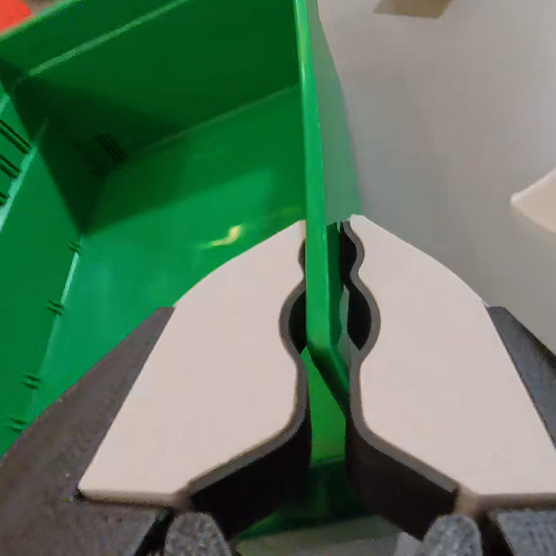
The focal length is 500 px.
- I want to know how far the empty green plastic bin near column 154, row 82 is from the grey table near column 544, row 24. Give it in centimetres.
- 23.7 cm
- How far back from the lens is the empty green plastic bin near column 154, row 82, in centimetres?
- 32.8 cm
- Checking: how far is the grey table near column 544, row 24 from my camera right now, in centimetres?
- 26.3 cm
- Given the surface at column 419, row 300 and the surface at column 239, row 209, return the one closer to the camera.
- The surface at column 419, row 300
- In this picture, how far from the camera is the surface at column 493, row 245, in centimetres?
- 20.7 cm
- How far from the camera would you say the surface at column 429, row 59 is, in centimetres?
- 29.2 cm
- Estimate the camera's range to the surface at column 262, row 395. Give it in centimetres.
- 7.8 cm
- Distance of the surface at column 493, row 245 relative to the surface at column 262, row 395, in centimetres?
- 16.4 cm
